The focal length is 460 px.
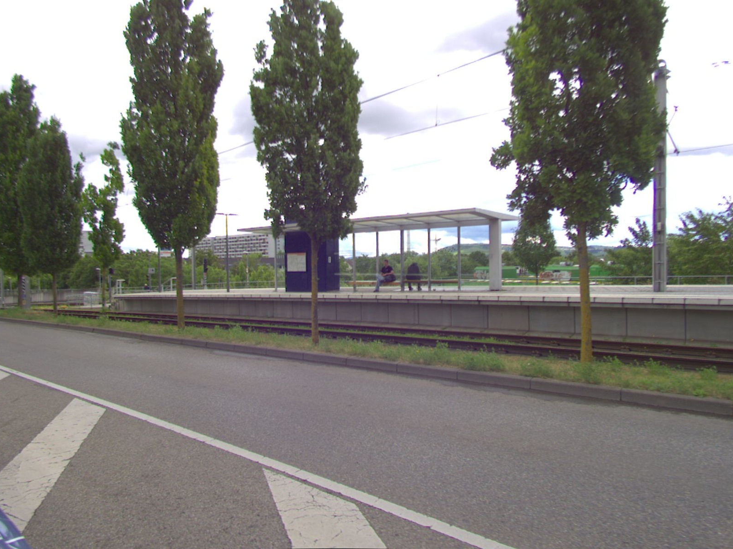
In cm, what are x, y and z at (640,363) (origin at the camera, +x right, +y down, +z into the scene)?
(531, 168, 923)

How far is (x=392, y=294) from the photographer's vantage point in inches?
665

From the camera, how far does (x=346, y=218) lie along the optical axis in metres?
10.3

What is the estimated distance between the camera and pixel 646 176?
654 cm

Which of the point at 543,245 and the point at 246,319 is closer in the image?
the point at 246,319

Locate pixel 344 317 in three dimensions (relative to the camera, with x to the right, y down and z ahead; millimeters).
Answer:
(-862, 1571, 17293)

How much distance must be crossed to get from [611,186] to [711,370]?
457 centimetres

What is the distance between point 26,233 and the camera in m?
19.6

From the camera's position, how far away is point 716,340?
430 inches

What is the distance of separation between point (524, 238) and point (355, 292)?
12.8 meters

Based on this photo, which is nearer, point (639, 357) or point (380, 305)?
point (639, 357)

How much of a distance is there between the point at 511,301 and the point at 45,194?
1945 cm

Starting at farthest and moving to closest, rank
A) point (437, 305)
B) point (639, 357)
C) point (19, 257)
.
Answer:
point (19, 257) → point (437, 305) → point (639, 357)

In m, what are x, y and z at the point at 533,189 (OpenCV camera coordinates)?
(2.56, -1.27, 7.18)

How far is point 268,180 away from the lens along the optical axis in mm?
9578

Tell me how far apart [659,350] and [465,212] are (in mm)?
6190

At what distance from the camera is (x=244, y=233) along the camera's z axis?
2004 cm

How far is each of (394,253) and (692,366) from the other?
1114cm

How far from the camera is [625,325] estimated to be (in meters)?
12.0

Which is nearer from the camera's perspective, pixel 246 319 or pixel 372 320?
pixel 372 320

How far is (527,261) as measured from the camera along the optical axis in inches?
1075

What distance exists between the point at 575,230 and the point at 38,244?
2123 cm

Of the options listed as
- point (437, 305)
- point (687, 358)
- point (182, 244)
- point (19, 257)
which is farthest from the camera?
point (19, 257)
